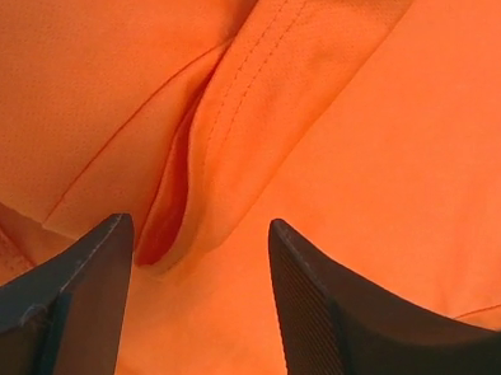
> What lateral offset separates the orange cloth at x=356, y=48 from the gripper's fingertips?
right by 56 millimetres
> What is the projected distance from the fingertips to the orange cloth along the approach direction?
64 millimetres
